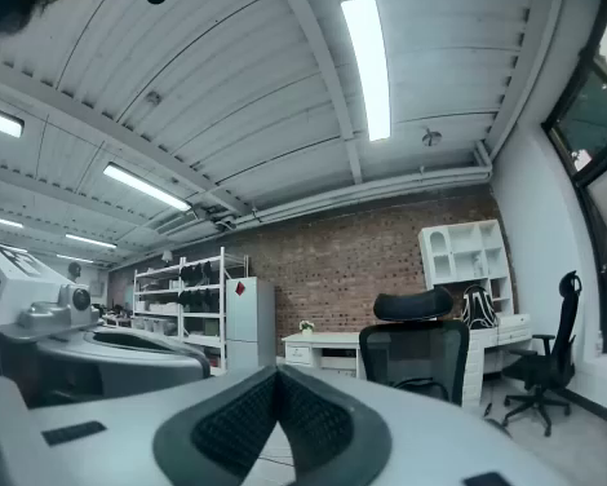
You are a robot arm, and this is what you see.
Query: Which of these is closer to the viewer: the point at (187, 268) or the chair seen at (419, 345)?
Result: the chair seen at (419, 345)
Query: For the log: distance between the point at (120, 306) and the chair seen at (419, 345) (metres)?
Result: 6.66 meters
Query: Find the depth of the point at (346, 239). Use metres.
Result: 2.70 meters
